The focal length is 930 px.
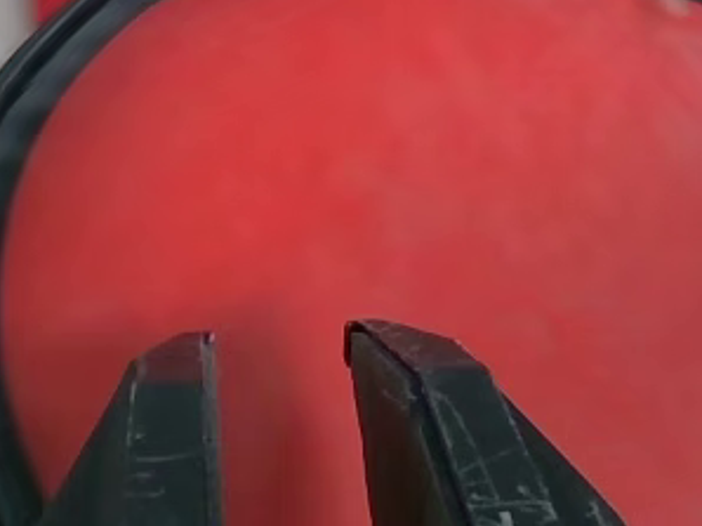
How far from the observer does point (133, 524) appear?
6.5 centimetres

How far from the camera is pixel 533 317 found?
141 millimetres

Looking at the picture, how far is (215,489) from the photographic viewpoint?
69 mm

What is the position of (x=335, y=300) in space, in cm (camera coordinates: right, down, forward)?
(-0.3, 0.5, 13.2)

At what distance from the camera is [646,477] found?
5.23 inches

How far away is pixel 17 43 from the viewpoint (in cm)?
15.2

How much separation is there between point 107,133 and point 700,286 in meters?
0.09

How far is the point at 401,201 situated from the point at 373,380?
5.8 cm

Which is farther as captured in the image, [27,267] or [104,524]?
[27,267]

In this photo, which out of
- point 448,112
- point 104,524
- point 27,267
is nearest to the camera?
point 104,524

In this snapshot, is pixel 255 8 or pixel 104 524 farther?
pixel 255 8

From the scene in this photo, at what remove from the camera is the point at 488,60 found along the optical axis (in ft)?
0.54

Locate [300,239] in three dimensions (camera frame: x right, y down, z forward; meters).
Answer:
(-0.008, -0.004, 0.136)

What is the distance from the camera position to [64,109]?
132mm

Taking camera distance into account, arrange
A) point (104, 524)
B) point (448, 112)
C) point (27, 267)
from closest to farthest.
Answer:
point (104, 524) → point (27, 267) → point (448, 112)

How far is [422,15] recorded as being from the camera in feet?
0.54

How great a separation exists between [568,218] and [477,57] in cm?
3.3

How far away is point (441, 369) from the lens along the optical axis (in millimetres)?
85

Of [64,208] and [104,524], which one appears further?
[64,208]

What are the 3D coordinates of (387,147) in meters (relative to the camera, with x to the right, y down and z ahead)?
(0.005, -0.018, 0.150)

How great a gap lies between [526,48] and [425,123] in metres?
0.03

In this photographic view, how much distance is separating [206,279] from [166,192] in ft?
0.05

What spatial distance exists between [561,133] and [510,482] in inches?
3.88
